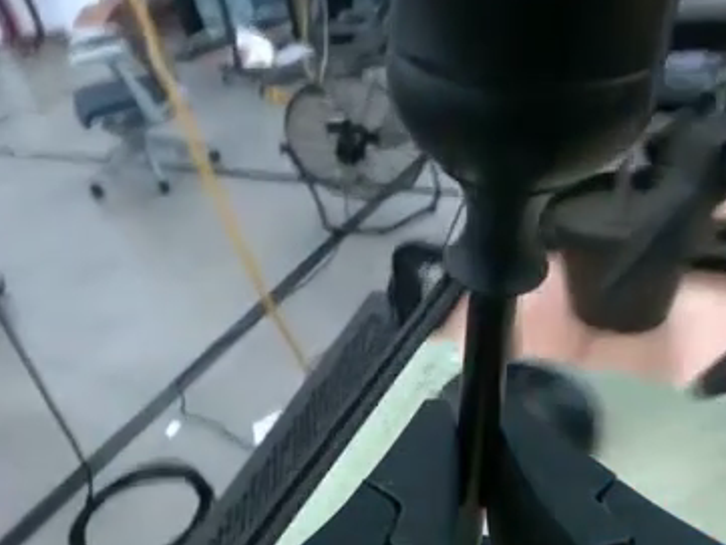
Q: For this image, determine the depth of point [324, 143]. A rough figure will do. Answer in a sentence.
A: I'd say 2.6 m.
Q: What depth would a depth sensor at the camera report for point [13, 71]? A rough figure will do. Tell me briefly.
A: Around 5.3 m.
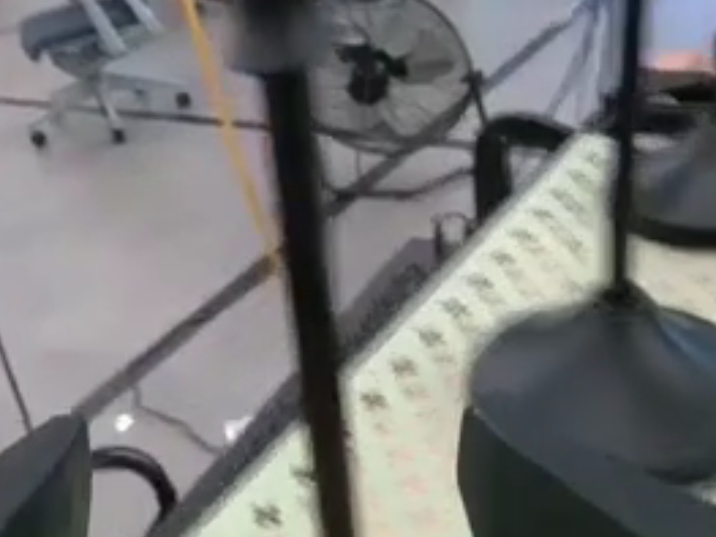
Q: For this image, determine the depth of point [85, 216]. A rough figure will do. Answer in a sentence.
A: I'd say 2.7 m.
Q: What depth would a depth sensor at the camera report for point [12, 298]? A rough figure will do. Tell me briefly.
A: Around 2.3 m.
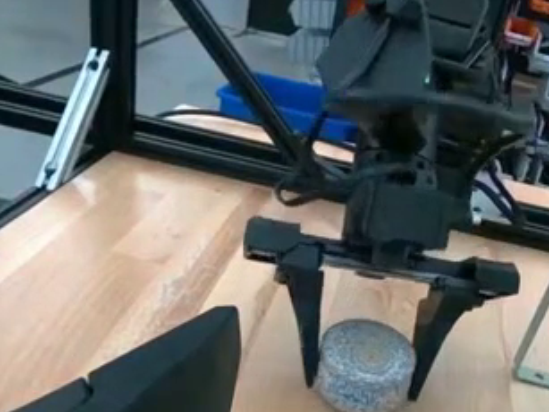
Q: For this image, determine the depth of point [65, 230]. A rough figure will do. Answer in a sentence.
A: I'd say 0.5 m.
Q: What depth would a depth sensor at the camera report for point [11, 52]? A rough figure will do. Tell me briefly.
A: Around 3.2 m.
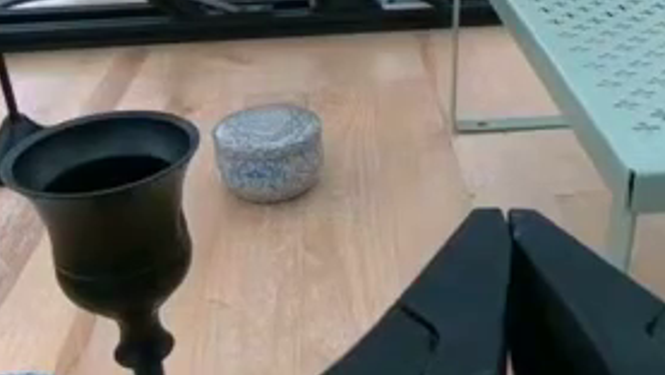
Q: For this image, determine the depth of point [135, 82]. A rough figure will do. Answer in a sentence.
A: I'd say 0.6 m.
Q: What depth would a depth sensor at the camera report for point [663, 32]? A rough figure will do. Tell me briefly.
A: Around 0.3 m.
